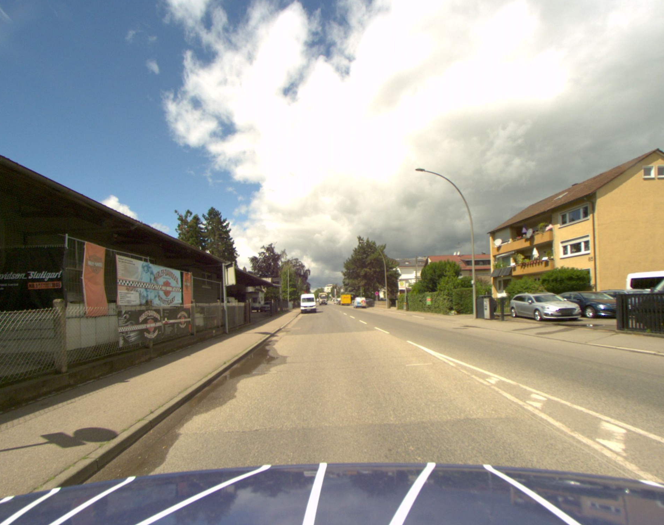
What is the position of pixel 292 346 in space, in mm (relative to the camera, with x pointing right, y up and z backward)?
(-1565, -3220, -11879)

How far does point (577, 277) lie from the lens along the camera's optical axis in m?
25.5

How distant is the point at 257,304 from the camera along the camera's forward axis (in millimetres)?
43218

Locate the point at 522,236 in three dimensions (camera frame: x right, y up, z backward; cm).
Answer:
(2034, 259, -3564)

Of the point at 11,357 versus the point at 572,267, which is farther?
the point at 572,267

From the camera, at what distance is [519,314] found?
753 inches

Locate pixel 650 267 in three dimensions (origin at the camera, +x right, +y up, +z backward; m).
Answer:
(25.01, -0.51, -26.07)

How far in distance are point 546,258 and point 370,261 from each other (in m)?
28.9

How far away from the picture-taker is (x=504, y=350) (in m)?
9.44

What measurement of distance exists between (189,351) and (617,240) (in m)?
31.7

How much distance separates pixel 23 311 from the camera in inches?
256

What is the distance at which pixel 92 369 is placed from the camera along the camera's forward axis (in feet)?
21.8

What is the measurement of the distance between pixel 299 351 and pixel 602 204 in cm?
2831

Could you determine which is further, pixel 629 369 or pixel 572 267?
pixel 572 267

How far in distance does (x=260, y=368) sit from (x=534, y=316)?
15.8 metres

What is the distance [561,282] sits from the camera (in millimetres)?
25947

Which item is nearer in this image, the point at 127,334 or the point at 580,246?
the point at 127,334

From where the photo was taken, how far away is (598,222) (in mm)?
26298

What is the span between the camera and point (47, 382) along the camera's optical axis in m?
5.34

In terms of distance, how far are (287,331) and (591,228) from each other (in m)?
25.8

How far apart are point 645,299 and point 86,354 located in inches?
643

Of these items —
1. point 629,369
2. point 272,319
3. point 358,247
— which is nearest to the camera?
point 629,369

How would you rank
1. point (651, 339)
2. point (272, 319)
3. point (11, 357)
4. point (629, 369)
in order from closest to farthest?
1. point (11, 357)
2. point (629, 369)
3. point (651, 339)
4. point (272, 319)
